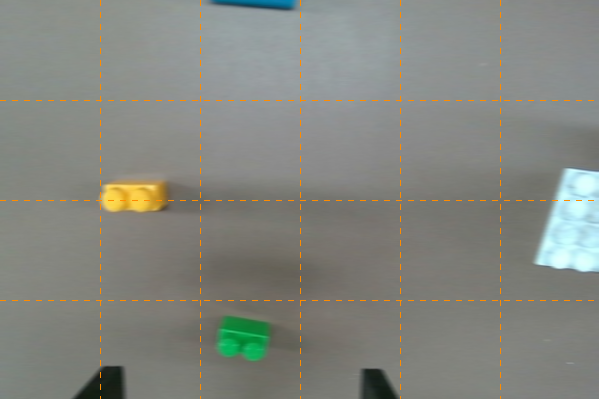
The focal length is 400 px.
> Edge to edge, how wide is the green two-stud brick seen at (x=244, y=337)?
approximately 0.065 metres
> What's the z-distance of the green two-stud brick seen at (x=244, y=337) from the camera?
approximately 0.520 metres
